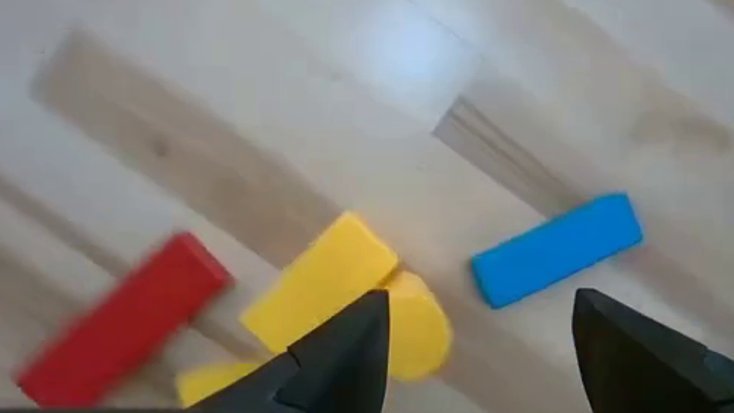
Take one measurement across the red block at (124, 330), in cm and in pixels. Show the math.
True size ≈ 3.0 cm
Edge pixels: (100, 303), (149, 359)
Apparent size = √((149 − 100)² + (359 − 303)²) = 74 px
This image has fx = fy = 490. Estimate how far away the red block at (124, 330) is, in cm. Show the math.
Distance from the camera = focal length × true size ÷ apparent size = 490 × 3.0 ÷ 74 = 19.9 cm
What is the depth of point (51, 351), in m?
0.195
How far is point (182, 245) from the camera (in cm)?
20.0
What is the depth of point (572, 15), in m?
0.223
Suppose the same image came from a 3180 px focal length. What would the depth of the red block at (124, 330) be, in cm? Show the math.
Distance from the camera = focal length × true size ÷ apparent size = 3180 × 3.0 ÷ 74 = 128.9 cm
